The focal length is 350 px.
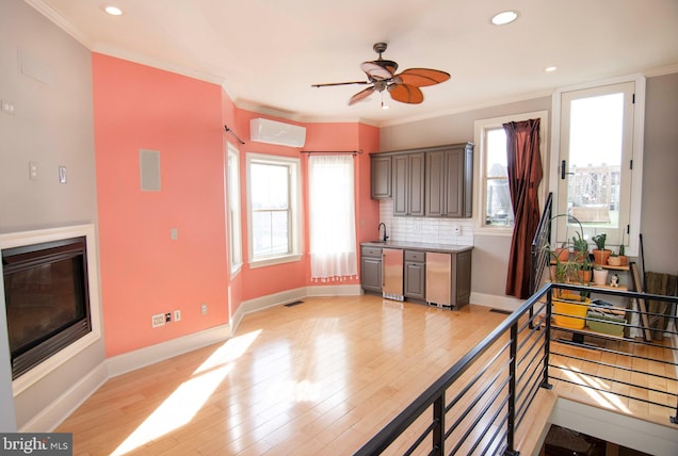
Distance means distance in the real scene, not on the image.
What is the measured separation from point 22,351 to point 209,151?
2370mm

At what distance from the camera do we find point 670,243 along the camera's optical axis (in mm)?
3855

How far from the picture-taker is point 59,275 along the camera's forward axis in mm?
2718

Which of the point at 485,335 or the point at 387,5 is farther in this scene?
the point at 485,335

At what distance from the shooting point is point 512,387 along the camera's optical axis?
2.17 metres

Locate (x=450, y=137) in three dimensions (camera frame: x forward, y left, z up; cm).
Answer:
(547, -172, 139)

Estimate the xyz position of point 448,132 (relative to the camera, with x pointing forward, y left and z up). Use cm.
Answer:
(549, -169, 148)

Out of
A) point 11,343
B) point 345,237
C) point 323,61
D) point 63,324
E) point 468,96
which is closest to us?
point 11,343

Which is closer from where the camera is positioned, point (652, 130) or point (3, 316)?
point (3, 316)

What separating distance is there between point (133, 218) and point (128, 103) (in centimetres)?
106

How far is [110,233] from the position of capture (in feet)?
10.5

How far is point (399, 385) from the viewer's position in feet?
10.0

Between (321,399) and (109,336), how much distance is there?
2035 mm

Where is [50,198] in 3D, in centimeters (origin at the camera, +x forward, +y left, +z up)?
(257, 209, 21)

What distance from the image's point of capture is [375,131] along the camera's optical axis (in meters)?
6.23

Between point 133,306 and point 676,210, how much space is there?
223 inches

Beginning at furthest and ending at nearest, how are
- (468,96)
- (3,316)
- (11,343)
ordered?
1. (468,96)
2. (11,343)
3. (3,316)

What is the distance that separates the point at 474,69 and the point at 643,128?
2.02 meters

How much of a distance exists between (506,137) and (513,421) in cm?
381

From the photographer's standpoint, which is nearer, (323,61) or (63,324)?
(63,324)

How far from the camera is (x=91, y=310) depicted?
3.03m

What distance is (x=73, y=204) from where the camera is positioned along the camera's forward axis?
2815mm

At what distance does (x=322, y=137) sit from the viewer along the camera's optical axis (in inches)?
229
